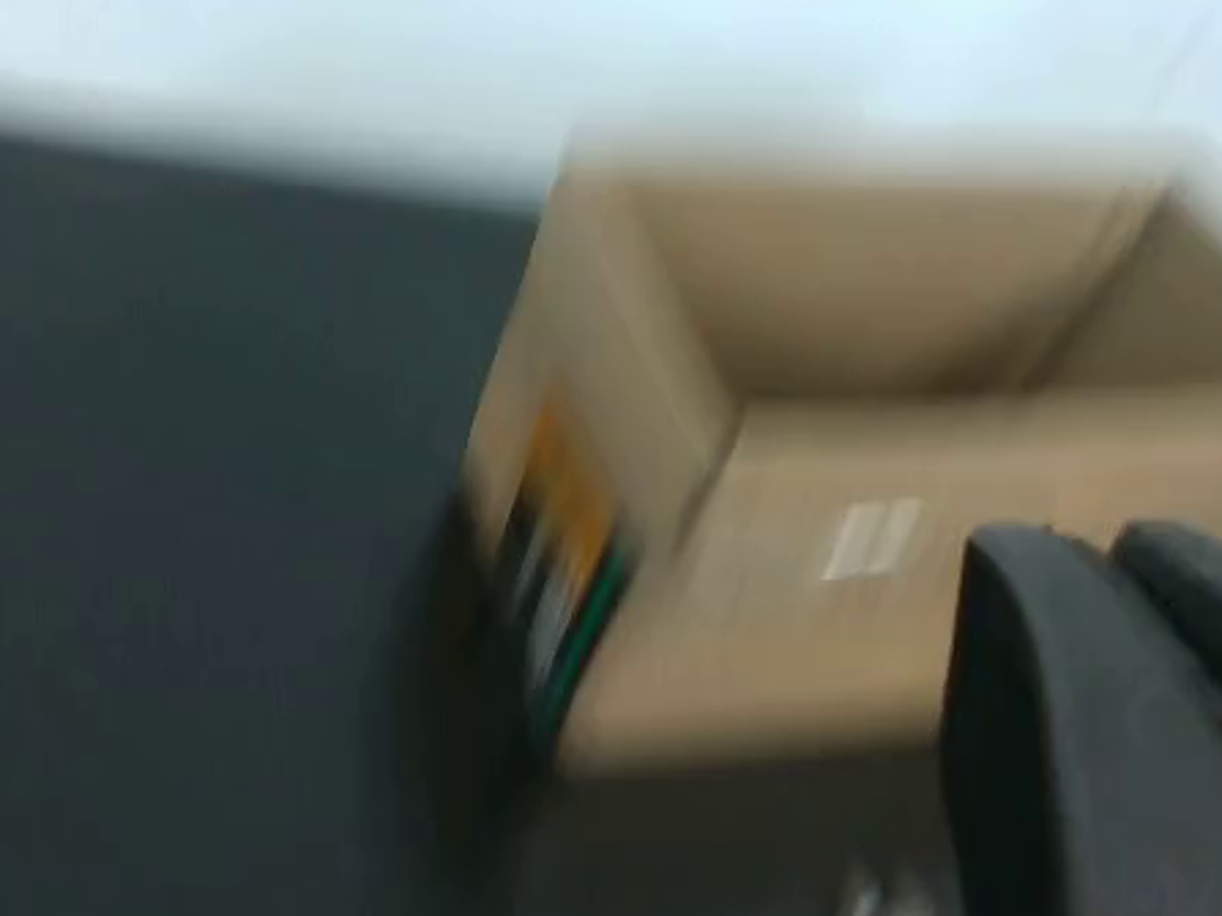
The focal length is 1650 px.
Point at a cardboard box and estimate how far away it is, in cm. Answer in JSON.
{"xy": [772, 381], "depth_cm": 51.9}
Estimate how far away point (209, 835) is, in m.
0.399
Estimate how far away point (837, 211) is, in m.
0.472
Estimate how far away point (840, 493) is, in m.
0.361
